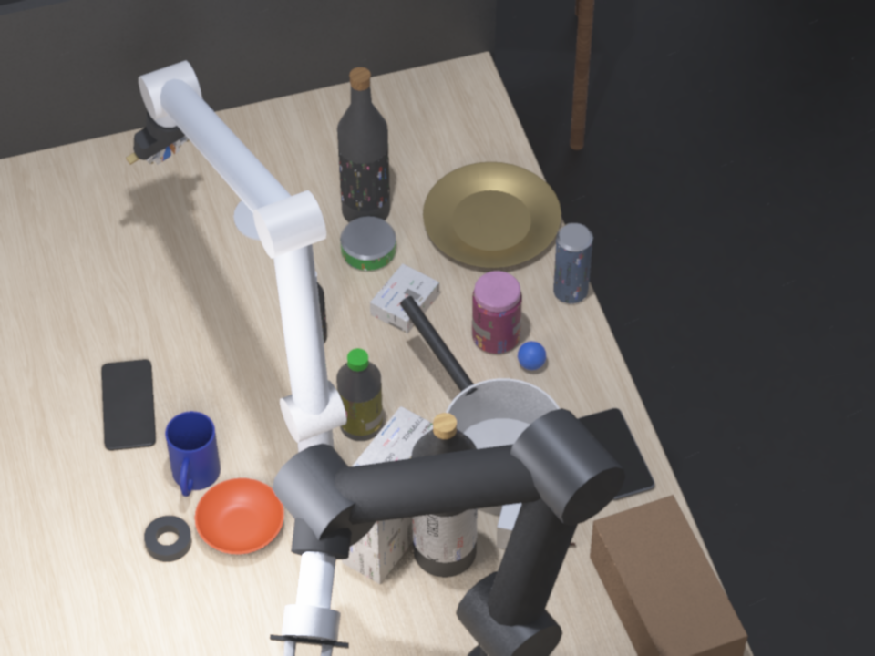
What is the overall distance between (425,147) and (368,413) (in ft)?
1.873

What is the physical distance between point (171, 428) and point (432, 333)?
0.392 m

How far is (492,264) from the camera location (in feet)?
11.050

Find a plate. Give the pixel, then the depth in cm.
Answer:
(491, 214), 344.6 cm

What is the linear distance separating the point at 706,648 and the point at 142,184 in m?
1.197

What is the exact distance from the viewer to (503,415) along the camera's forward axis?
320.8cm

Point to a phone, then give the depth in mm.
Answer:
(128, 404), 3226 mm

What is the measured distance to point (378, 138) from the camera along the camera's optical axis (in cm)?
329.0

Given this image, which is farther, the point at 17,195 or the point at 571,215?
the point at 571,215

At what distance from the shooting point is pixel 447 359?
3.155m

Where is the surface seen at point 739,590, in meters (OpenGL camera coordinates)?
(0.533, -0.464, -3.928)

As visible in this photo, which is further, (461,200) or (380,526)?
(461,200)

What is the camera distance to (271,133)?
3554mm

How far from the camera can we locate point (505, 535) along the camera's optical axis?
305.8 cm

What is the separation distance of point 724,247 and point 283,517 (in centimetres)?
158.7

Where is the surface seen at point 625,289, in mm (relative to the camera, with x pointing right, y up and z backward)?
(366, 75, -4336)

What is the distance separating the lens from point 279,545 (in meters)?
3.092

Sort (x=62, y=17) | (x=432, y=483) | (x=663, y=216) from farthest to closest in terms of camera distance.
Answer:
(x=663, y=216), (x=62, y=17), (x=432, y=483)

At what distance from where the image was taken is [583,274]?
3.292 meters
